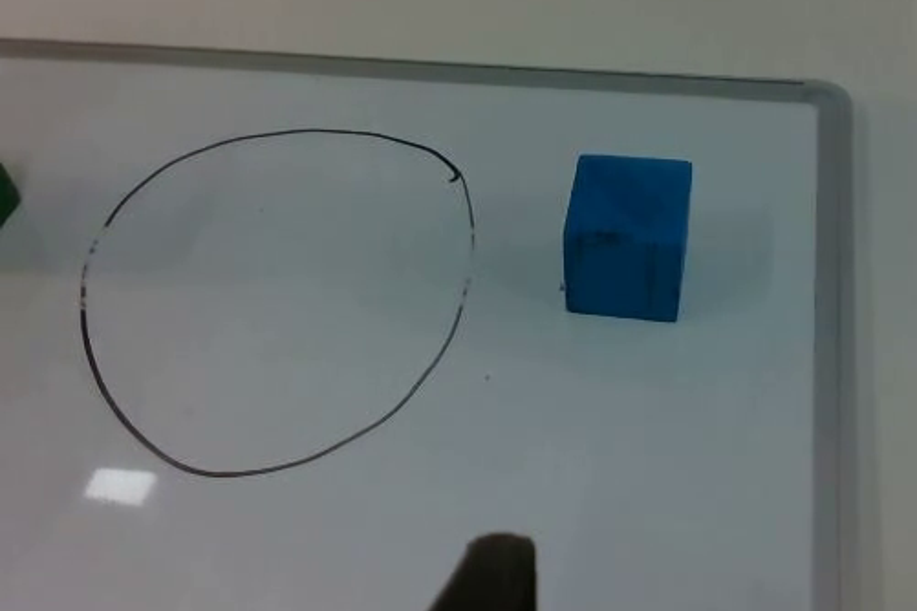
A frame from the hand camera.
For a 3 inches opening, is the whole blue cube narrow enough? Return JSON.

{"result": true}

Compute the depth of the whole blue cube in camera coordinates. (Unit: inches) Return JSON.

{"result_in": 17.4}

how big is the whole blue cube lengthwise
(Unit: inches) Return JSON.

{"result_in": 2.6}

